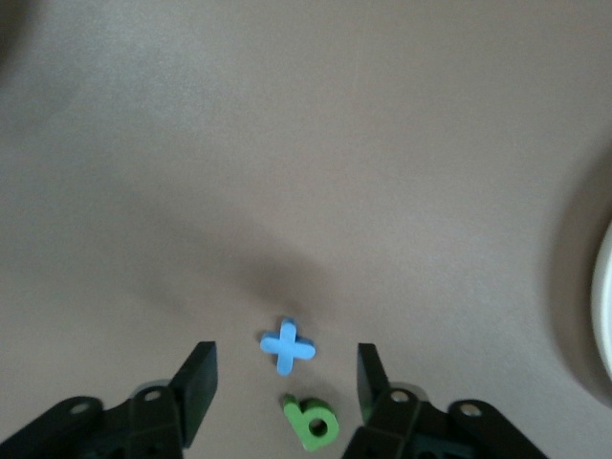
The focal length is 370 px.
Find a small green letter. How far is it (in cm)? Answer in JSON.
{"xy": [313, 420], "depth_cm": 21.3}
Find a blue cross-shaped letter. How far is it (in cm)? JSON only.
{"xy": [285, 343], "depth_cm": 20.1}
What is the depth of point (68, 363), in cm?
20.5
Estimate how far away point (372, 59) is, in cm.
19.0
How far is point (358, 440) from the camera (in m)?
0.087
